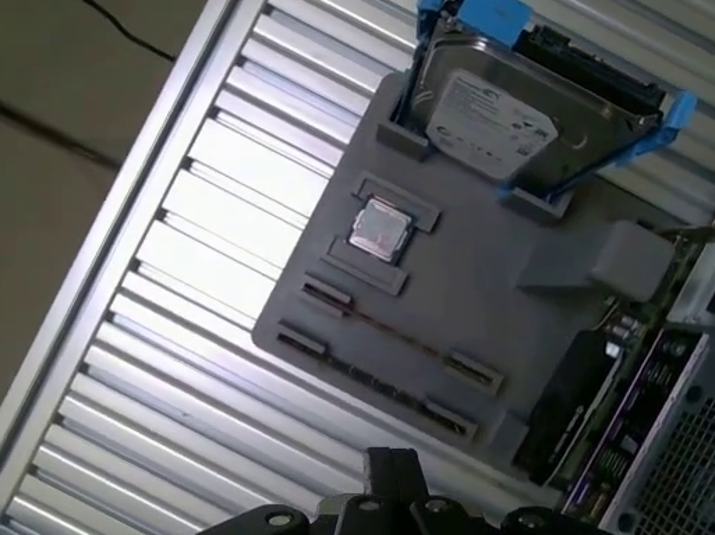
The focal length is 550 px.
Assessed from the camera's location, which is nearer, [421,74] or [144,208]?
[421,74]

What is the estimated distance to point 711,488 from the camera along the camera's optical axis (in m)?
0.261

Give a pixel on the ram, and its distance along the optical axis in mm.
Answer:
[392, 333], 368 mm

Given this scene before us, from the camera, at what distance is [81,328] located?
0.374 metres

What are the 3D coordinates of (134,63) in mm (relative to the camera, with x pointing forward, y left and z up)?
(1175, 472, 431)

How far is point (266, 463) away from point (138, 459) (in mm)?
89

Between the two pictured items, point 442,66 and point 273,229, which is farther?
point 273,229

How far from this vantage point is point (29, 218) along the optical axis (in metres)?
1.156

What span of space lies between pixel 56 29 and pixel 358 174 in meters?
1.125

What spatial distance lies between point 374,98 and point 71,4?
1107 millimetres

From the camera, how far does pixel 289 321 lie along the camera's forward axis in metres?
0.367

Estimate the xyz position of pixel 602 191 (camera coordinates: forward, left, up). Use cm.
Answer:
(37.8, -16.7, 5.1)

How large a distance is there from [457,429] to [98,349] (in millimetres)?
250

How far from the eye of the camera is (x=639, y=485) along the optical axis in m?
0.309

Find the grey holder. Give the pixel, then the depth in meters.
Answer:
(463, 269), 0.371 meters

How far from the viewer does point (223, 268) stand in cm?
37.7

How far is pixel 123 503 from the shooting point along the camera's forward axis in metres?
0.371

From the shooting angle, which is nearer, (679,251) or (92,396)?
(679,251)

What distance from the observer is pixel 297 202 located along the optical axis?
0.379m
